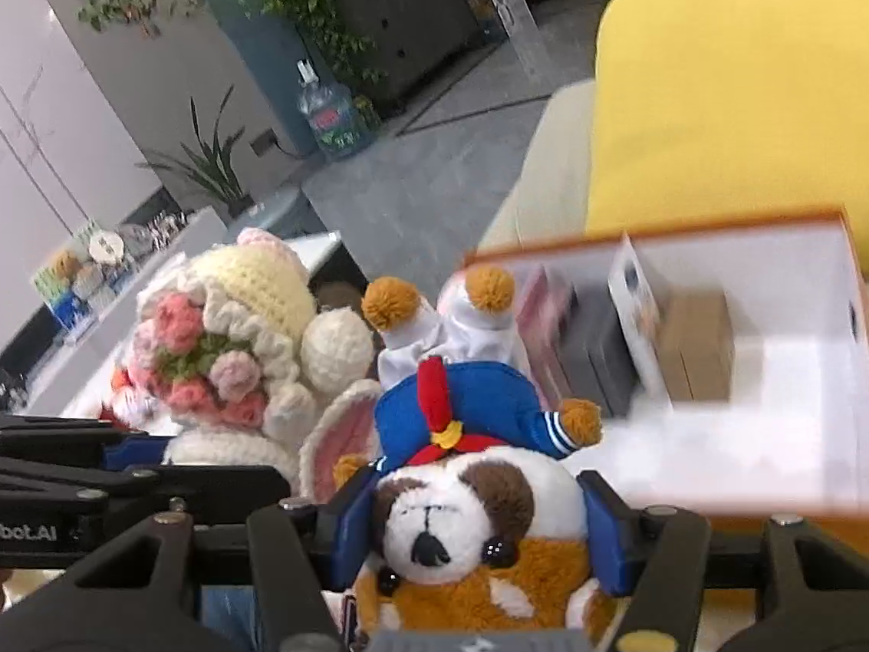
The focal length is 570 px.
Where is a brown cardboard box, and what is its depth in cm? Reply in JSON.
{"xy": [696, 332], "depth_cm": 35.1}
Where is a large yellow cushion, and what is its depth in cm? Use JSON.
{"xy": [816, 83], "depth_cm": 37.1}
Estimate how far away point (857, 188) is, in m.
0.35
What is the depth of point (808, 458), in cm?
30.7
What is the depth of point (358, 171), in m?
2.43
